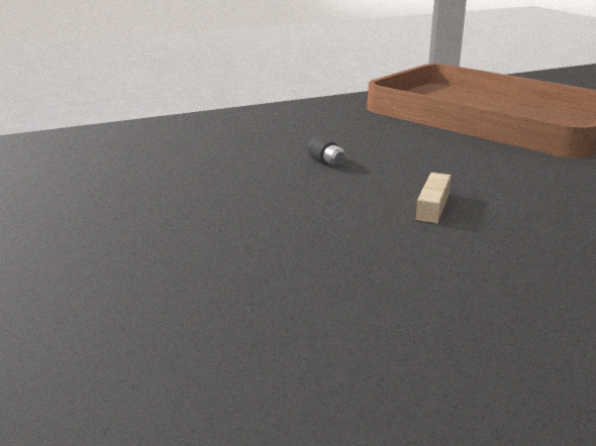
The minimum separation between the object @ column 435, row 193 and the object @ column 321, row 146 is 8.0 cm.
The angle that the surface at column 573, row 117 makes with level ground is 0 deg.
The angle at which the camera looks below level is 25 deg.
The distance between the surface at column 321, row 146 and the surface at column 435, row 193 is 12.6 cm.
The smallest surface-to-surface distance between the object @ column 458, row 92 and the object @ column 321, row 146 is 14.2 cm.
